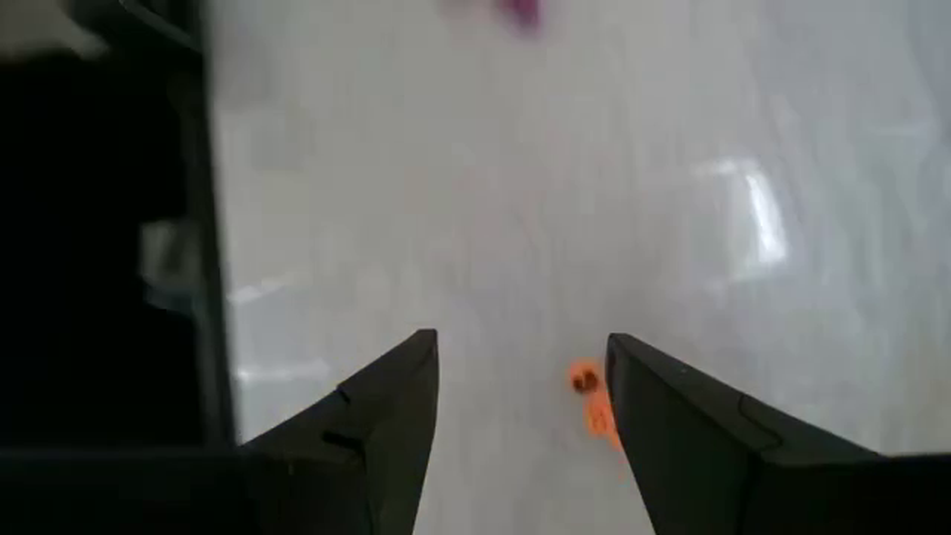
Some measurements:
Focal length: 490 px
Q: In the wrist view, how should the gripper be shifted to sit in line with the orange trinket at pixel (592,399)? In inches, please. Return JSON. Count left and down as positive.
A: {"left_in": -1.1, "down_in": 1.7}
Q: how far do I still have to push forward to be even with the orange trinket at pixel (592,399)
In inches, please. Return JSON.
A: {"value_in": 1.7}
